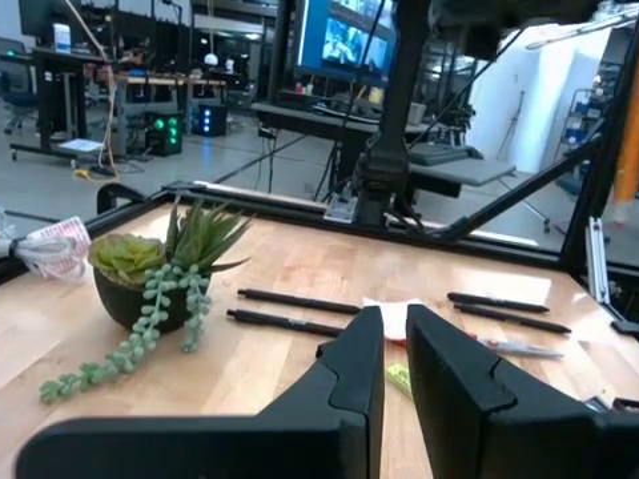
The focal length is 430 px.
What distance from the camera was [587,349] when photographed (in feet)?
1.551

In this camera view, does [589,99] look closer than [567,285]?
No

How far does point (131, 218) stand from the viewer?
656 millimetres

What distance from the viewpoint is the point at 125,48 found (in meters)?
3.622

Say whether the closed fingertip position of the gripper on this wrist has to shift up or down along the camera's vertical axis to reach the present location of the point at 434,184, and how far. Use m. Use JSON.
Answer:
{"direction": "up", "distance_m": 0.170}

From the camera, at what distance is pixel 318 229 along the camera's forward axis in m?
0.745

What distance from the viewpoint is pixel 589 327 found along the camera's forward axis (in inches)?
20.65

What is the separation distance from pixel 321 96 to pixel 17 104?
352.9cm

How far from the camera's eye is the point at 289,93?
4.511 ft

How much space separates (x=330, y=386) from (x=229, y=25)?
15.635 feet

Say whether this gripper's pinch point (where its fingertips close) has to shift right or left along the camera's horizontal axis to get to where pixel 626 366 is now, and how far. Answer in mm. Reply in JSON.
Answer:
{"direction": "right", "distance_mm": 321}

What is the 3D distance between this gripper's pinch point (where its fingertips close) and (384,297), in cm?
43.3

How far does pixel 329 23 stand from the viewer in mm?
1291

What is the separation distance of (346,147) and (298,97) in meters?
0.269

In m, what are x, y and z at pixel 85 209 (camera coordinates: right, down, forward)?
(-1.451, -0.186, 2.789)

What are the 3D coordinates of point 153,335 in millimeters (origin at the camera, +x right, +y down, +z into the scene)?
(-140, 82, 375)

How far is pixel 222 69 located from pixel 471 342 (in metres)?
4.731

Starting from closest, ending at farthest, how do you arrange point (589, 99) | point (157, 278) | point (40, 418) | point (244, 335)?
1. point (40, 418)
2. point (157, 278)
3. point (244, 335)
4. point (589, 99)

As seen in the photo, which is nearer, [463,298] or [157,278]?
[157,278]

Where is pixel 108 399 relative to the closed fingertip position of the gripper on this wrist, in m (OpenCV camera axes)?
(-0.170, 0.096, 0.212)

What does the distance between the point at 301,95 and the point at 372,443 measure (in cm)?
141.2

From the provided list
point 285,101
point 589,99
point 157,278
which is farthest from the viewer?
point 589,99

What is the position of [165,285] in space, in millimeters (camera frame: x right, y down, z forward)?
(-128, 39, 371)

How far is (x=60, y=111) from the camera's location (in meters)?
3.658

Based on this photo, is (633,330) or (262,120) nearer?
(633,330)

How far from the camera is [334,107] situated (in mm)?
1379

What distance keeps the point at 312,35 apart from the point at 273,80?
0.183 metres
